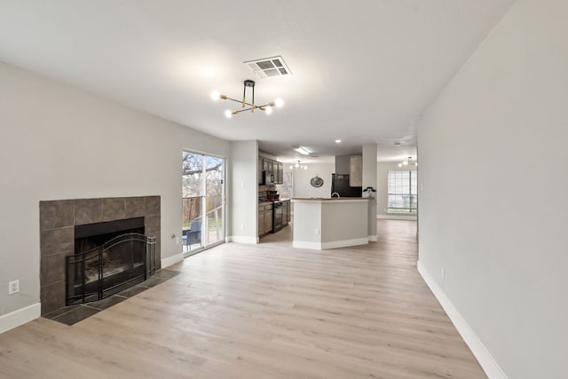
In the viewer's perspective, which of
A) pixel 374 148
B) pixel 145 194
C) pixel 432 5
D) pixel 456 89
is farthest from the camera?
pixel 374 148

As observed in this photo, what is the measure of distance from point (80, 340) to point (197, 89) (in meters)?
2.81

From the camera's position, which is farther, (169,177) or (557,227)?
(169,177)

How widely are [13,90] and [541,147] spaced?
4232mm

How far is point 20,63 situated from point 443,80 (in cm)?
426

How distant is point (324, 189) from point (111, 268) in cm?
917

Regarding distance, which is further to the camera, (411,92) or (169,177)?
(169,177)

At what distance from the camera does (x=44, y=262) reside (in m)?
2.72

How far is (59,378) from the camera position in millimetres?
1835

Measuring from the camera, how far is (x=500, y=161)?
1.71m

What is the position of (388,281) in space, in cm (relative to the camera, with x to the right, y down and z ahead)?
(155, 137, 374)

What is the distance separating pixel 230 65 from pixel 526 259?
8.83ft

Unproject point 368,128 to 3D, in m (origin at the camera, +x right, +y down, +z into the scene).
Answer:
(1.68, -1.21, 4.98)

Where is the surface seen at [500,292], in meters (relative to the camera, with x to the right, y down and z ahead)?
(1.46, 0.70, 1.70)

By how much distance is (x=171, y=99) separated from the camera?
340cm

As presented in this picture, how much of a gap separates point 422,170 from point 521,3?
264 cm

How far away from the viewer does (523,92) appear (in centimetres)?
146

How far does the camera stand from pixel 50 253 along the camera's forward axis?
9.06 ft

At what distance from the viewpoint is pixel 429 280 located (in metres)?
3.48

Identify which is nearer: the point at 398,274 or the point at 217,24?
the point at 217,24

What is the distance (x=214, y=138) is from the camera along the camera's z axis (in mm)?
5789

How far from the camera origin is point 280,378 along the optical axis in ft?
6.01

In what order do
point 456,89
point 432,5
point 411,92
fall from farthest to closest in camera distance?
point 411,92 > point 456,89 > point 432,5
